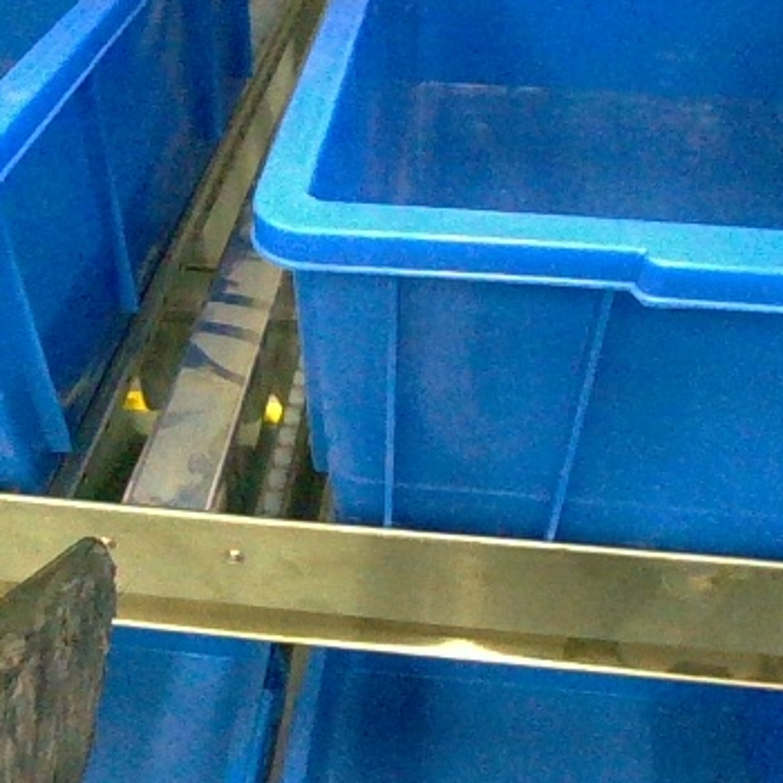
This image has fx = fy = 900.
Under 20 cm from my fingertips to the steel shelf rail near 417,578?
no
